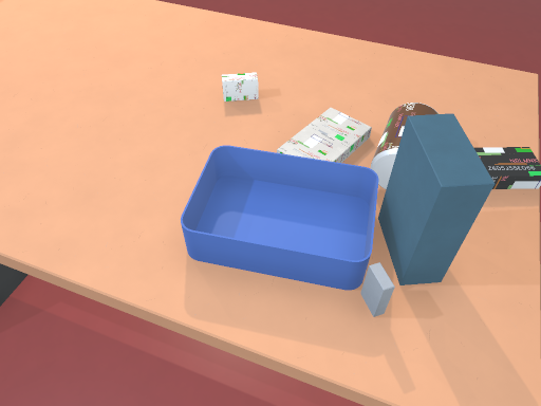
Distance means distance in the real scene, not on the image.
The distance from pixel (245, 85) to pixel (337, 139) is 179 millimetres.
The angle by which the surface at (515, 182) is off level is 90 deg.
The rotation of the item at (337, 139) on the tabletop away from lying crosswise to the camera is 49 deg.
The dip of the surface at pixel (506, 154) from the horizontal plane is 0 deg.
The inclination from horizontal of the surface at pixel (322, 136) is 0 deg.
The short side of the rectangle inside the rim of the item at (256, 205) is 138 millimetres.
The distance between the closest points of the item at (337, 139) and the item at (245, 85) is 114 millimetres.
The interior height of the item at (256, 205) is 53 millimetres.
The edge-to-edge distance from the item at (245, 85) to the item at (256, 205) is 169 millimetres.
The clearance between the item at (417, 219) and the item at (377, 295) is 33 millimetres.
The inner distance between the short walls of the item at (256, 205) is 204 millimetres.
